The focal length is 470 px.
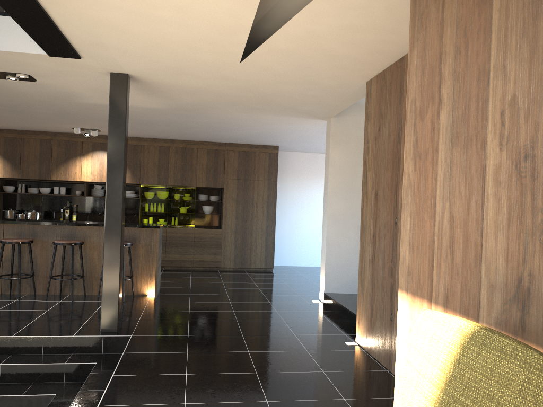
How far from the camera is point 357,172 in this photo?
6.83m

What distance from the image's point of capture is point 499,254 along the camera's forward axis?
1.38 metres

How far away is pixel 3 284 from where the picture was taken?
21.6 feet

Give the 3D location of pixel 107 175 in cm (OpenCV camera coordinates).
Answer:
(-169, -35, 486)

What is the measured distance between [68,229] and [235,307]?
2.65 m

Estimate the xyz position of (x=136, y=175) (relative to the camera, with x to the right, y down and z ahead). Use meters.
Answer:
(-2.78, -0.70, 9.64)

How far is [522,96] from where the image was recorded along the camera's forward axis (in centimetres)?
131

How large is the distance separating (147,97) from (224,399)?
401 centimetres

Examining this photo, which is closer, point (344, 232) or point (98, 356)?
point (98, 356)

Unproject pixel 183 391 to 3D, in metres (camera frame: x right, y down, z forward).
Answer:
(-0.64, 1.32, 3.42)

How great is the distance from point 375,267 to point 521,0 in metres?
3.30

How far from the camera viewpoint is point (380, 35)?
3546 mm

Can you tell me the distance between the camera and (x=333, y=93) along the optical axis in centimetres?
538

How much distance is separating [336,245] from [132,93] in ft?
11.3

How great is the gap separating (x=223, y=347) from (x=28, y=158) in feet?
22.6

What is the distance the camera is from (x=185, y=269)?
386 inches

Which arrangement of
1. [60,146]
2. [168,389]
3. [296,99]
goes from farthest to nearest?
[60,146] → [296,99] → [168,389]

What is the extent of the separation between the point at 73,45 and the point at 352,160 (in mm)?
4064

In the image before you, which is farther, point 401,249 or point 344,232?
point 344,232

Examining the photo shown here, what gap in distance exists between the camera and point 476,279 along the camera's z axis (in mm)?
1489

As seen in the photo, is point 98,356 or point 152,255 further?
point 152,255

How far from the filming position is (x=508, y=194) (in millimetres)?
1355

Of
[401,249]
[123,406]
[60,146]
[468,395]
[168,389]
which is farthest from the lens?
[60,146]
